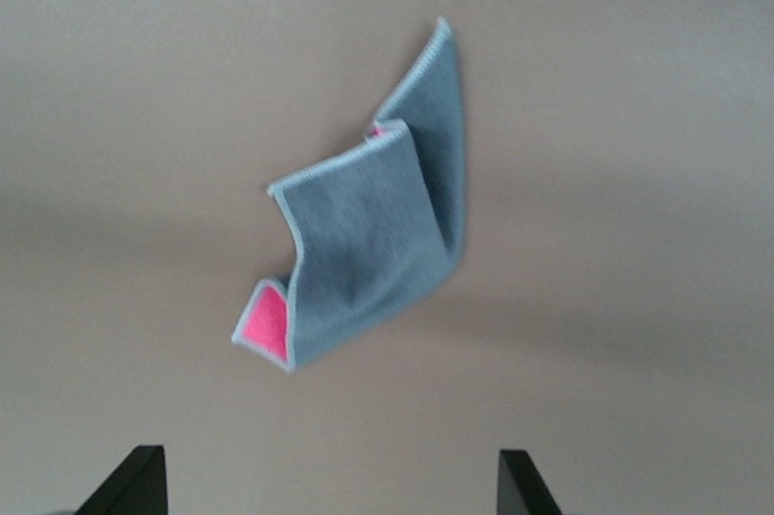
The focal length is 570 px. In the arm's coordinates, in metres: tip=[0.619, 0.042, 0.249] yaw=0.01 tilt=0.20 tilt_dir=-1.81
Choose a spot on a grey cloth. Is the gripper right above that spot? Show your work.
Grey cloth: pixel (376, 213)
Going straight down, the gripper lands at: (371, 242)
Error right in the image ~ 0.003 m
Error up in the image ~ 0.020 m
Image right, in the arm's axes = (cos(yaw), sin(yaw)) = (cos(0.01), sin(0.01)) = (1.000, 0.010)
Image up, in the arm's axes = (-sin(yaw), cos(yaw)) = (-0.010, 1.000)
Move = error right * image right + error up * image up = 0.003 * (1.000, 0.010) + 0.020 * (-0.010, 1.000) = (0.003, 0.020) m
New position = tip + move = (0.619, 0.042) + (0.003, 0.020) = (0.622, 0.062) m
Length of the move = sqrt(0.003**2 + 0.020**2) = 0.02022 m
Lined up (within 0.02 m)? 0.02022 >= 0.02, so no
